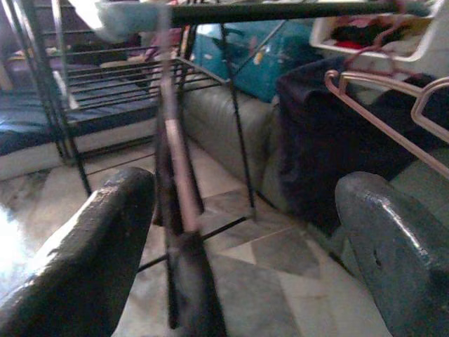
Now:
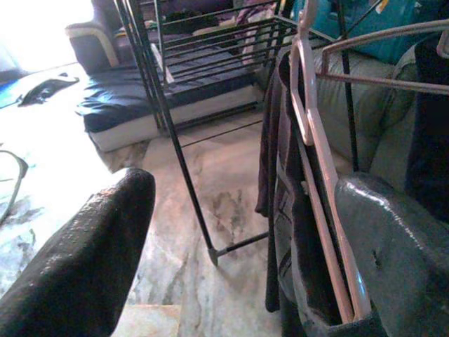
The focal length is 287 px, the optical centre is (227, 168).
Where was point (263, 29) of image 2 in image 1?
[168, 68]
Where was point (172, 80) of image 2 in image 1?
[77, 107]
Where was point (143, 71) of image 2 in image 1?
[44, 99]
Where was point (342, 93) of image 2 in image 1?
[234, 126]
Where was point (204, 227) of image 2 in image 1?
hidden
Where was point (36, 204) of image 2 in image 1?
out of view
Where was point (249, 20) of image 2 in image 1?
[155, 58]
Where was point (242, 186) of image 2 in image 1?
hidden
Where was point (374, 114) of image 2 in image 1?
[259, 142]
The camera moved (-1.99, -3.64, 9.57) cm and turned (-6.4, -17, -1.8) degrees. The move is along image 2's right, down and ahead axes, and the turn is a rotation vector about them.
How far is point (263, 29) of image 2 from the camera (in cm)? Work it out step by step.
In image 1: (168, 68)
Lens distortion: small
Corrected for the turn = (168, 68) rotated by (6.4, 17, 1.8) degrees = (257, 32)
Parallax in x = 257 - 263 = -6 px, too small to triangulate
Estimated depth ≈ 118.9 cm
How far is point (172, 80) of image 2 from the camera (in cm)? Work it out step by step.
In image 1: (77, 107)
Lens distortion: small
Corrected for the turn = (77, 107) rotated by (6.4, 17, 1.8) degrees = (173, 77)
Parallax in y = 77 - 80 = -3 px, too small to triangulate
Estimated depth ≈ 72.8 cm
